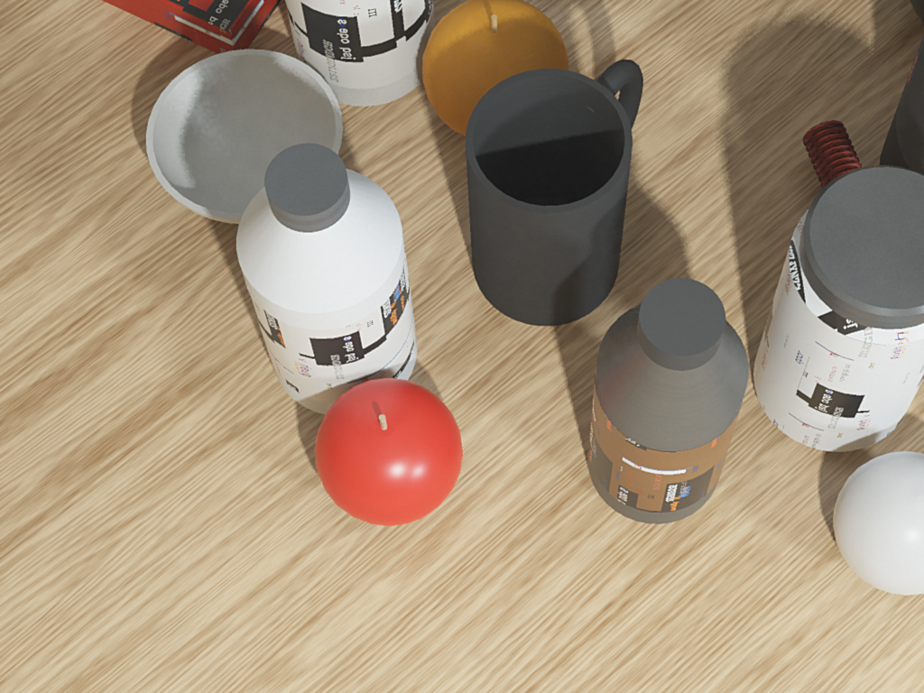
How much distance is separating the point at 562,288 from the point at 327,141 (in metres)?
0.136

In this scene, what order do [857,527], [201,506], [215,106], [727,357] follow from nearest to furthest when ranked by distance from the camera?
[727,357] → [857,527] → [201,506] → [215,106]

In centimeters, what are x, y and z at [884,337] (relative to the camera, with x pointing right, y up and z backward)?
(15.3, 0.3, -63.2)

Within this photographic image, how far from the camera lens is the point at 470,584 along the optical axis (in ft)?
2.363

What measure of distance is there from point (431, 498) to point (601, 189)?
14.0cm

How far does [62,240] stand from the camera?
79.2cm

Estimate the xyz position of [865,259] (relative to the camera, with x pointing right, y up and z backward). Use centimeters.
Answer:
(14.4, 3.1, -62.5)

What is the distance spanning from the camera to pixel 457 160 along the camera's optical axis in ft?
2.634

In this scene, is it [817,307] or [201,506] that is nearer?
[817,307]

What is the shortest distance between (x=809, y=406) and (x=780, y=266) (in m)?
0.096

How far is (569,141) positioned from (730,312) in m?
0.105

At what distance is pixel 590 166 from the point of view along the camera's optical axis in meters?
0.750

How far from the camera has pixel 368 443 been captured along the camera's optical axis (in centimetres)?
68.8

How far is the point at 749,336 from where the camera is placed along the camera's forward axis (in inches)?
30.00

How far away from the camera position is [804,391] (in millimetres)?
692

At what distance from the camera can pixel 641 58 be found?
822mm

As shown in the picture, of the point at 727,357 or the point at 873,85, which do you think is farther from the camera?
the point at 873,85
